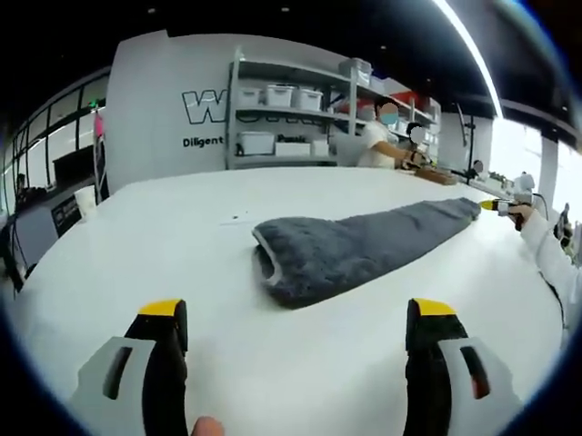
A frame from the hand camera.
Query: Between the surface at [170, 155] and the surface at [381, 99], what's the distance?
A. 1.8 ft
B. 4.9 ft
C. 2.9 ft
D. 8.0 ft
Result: D. 8.0 ft
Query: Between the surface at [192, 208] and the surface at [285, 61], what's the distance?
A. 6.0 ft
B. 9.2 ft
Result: B. 9.2 ft
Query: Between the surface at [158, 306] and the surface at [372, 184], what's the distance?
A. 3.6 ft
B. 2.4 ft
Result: B. 2.4 ft
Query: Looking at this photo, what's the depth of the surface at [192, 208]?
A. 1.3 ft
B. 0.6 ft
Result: A. 1.3 ft
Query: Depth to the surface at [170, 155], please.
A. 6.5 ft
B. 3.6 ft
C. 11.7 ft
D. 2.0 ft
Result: A. 6.5 ft
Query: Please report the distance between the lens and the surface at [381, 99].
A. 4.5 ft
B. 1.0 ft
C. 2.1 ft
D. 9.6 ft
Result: A. 4.5 ft
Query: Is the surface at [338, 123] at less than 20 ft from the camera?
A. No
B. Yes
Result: B. Yes
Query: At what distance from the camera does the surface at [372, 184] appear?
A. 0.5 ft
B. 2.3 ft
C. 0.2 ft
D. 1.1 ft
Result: B. 2.3 ft
